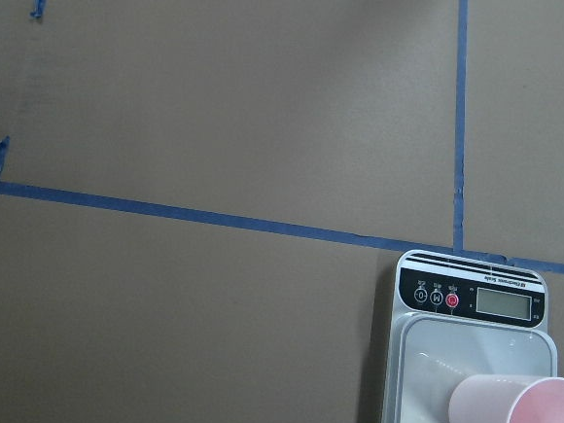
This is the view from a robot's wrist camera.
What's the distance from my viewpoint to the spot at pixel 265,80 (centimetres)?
About 41.7cm.

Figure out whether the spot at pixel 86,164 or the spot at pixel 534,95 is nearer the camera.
The spot at pixel 86,164.

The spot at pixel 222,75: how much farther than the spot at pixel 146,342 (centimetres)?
About 5.4cm.

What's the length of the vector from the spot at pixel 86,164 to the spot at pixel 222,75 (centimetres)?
About 14.1cm.

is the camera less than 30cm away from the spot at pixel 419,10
No.

